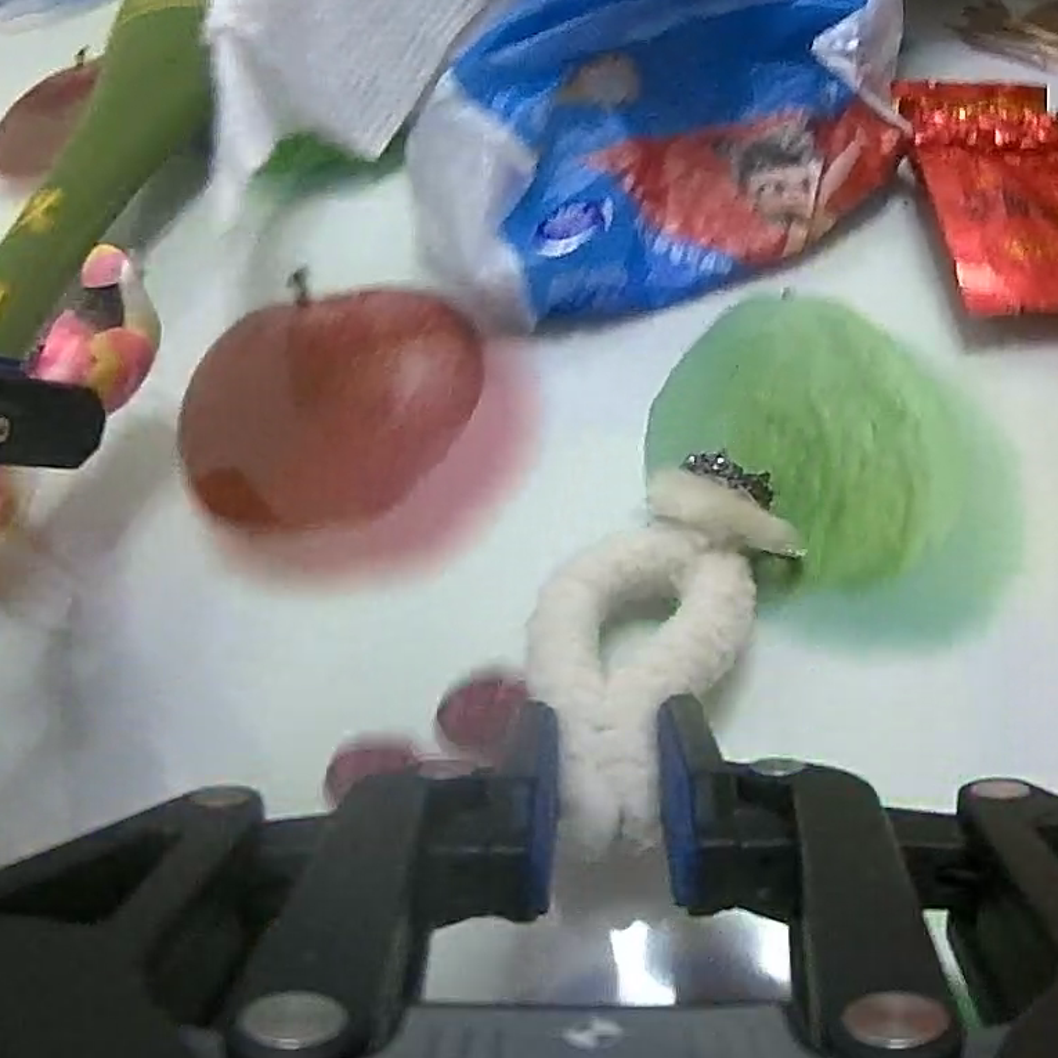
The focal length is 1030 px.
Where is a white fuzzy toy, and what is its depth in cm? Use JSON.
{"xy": [700, 538], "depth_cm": 19.2}
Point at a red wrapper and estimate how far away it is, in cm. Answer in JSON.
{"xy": [999, 163], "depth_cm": 27.1}
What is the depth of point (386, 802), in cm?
9.0
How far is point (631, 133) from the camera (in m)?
0.275
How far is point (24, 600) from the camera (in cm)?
22.9
